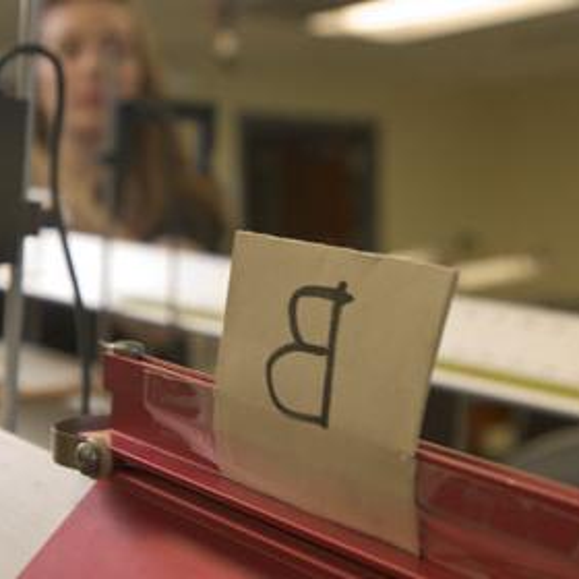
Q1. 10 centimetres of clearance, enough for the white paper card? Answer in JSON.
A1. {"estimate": true}

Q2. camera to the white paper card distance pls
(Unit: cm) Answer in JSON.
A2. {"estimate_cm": 57.3}

